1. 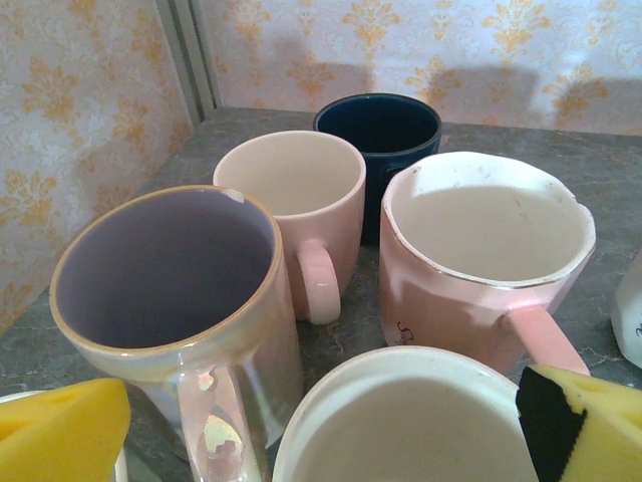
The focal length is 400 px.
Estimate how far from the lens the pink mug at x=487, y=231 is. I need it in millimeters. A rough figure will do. 190 millimeters.
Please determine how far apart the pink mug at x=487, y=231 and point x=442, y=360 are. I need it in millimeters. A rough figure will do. 90 millimeters.
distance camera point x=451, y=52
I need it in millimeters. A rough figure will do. 411 millimeters.
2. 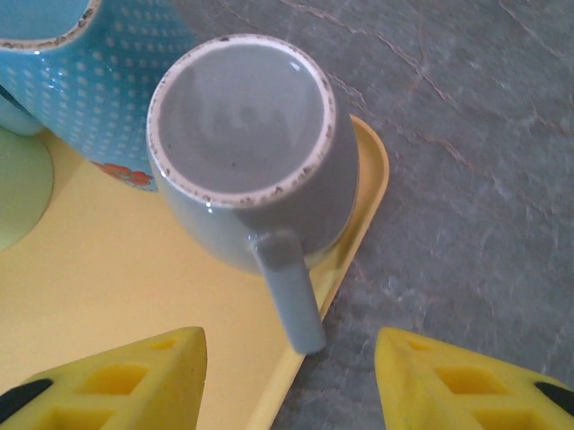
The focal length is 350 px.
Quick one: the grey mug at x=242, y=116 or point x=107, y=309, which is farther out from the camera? Point x=107, y=309.
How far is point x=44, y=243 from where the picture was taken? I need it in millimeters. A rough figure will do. 196 millimeters.
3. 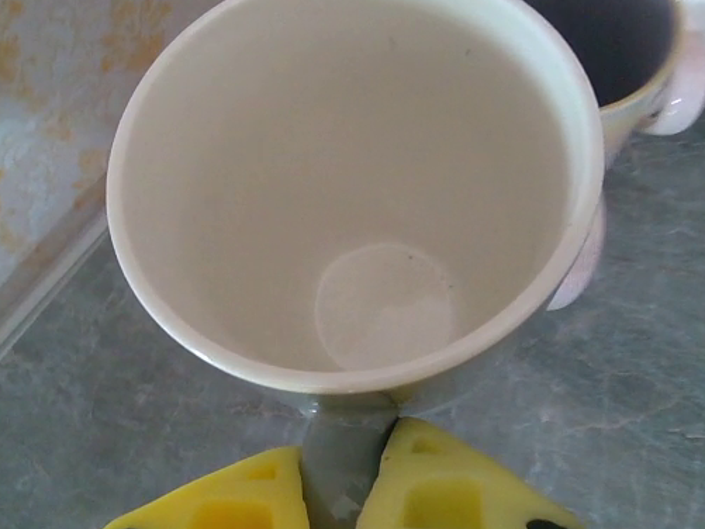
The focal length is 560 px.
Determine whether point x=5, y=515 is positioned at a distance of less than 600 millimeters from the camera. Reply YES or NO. YES.
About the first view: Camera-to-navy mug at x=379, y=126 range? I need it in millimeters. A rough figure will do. 306 millimeters.
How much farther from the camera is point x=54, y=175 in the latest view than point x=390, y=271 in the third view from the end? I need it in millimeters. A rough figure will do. 163 millimeters.
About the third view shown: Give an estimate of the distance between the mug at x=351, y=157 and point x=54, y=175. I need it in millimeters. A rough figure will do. 276 millimeters.
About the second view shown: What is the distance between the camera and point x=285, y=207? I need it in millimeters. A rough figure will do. 93 millimeters.
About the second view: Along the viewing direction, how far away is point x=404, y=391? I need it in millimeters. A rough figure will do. 72 millimeters.
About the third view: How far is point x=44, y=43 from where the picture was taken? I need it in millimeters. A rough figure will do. 282 millimeters.
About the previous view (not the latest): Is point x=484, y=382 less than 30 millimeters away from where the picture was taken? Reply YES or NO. NO.
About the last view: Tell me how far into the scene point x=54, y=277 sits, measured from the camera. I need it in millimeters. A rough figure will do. 346 millimeters.
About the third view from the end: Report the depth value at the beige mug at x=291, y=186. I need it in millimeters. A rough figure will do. 235 millimeters.
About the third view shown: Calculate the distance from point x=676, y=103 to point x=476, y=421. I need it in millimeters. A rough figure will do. 158 millimeters.
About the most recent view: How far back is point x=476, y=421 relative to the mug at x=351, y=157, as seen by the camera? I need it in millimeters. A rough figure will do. 131 millimeters.
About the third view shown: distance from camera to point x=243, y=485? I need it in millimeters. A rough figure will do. 74 millimeters.
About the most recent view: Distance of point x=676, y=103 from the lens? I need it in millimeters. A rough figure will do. 218 millimeters.
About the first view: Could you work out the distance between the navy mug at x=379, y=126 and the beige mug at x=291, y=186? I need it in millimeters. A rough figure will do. 111 millimeters.
